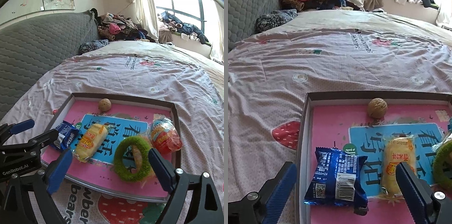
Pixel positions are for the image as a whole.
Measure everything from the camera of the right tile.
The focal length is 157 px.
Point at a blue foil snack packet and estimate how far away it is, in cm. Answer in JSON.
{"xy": [336, 178], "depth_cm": 17.1}
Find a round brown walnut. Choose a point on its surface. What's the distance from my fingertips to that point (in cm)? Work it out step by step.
Where the fingertips would meet: at (347, 162), depth: about 13.1 cm
Round brown walnut: at (377, 107), depth: about 25.5 cm
Ahead = object depth - fingertip depth = 25.5 - 13.1 = 12.4 cm
Right of the fingertips: about 5.0 cm
Down from the fingertips: about -5.9 cm
Straight-line distance = sqrt(ahead^2 + right^2 + down^2) = sqrt(12.4^2 + 5.0^2 + (-5.9)^2) = 14.6 cm
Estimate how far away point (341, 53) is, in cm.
42.1
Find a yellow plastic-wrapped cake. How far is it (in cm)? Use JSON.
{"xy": [397, 152], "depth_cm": 19.4}
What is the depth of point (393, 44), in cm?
52.0
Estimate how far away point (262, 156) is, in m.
0.211
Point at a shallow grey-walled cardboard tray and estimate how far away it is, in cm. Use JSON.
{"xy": [303, 151], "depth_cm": 20.2}
